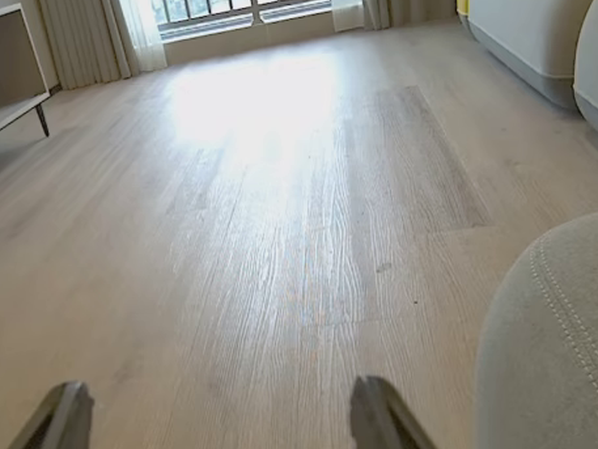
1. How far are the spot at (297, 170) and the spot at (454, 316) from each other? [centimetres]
80.1 cm
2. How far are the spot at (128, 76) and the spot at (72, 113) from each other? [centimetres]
67.0 cm
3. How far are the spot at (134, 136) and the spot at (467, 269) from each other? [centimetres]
155.2 cm
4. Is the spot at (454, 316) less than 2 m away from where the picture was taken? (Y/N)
Y
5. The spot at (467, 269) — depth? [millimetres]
1124 mm
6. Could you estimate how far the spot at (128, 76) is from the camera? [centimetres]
356.7 cm
